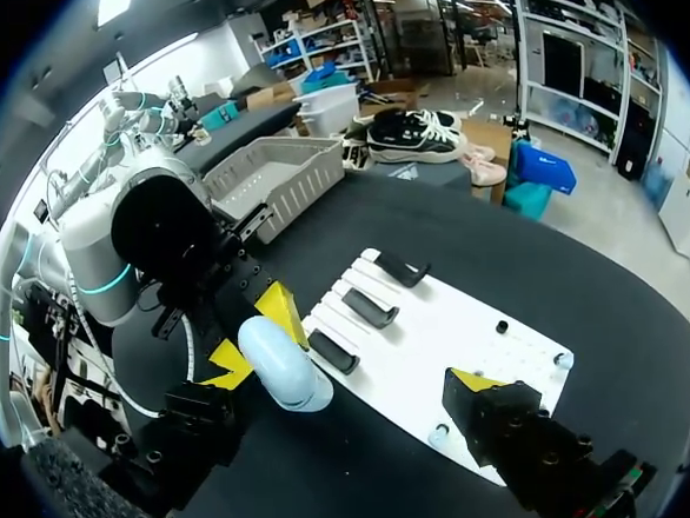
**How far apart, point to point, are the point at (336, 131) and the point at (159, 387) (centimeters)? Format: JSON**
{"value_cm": 172.1}

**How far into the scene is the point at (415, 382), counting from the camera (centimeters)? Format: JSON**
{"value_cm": 21.4}

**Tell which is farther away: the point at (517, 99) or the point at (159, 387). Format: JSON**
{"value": "point at (517, 99)"}

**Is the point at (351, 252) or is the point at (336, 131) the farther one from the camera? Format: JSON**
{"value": "point at (336, 131)"}

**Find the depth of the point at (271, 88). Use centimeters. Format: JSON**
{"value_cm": 178.6}

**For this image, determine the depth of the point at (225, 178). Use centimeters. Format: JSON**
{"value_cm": 60.3}

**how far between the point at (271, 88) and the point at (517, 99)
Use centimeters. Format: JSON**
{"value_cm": 285.4}

